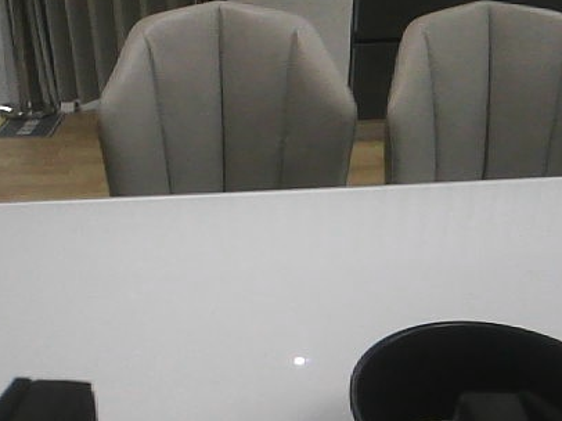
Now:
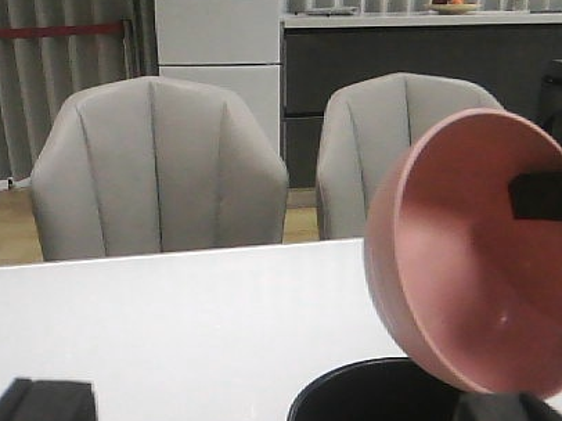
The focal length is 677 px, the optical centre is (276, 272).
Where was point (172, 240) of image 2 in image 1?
[236, 175]
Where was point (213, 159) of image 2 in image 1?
[280, 92]
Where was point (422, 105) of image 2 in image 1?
[506, 38]
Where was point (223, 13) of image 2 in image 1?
out of view
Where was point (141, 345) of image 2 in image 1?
[204, 287]
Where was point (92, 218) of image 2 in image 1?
[156, 149]
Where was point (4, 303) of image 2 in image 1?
[72, 237]
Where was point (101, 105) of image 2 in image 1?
[169, 32]
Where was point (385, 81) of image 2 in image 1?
[467, 9]
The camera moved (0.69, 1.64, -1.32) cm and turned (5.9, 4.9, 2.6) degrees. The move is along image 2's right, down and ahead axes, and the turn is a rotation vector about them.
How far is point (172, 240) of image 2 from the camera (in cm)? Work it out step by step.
Match in image 1: (236, 175)
Lens distortion: small
Corrected for the turn = (236, 175) rotated by (-5.9, -4.9, -2.6) degrees = (175, 248)
Disparity in y = 248 - 240 = 8 px, too small to triangulate
Depth ≈ 139.7 cm
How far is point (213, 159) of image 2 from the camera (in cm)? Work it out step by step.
Match in image 1: (280, 92)
Lens distortion: small
Corrected for the turn = (280, 92) rotated by (-5.9, -4.9, -2.6) degrees = (216, 166)
Disparity in y = 166 - 159 = 7 px, too small to triangulate
Depth ≈ 134.1 cm
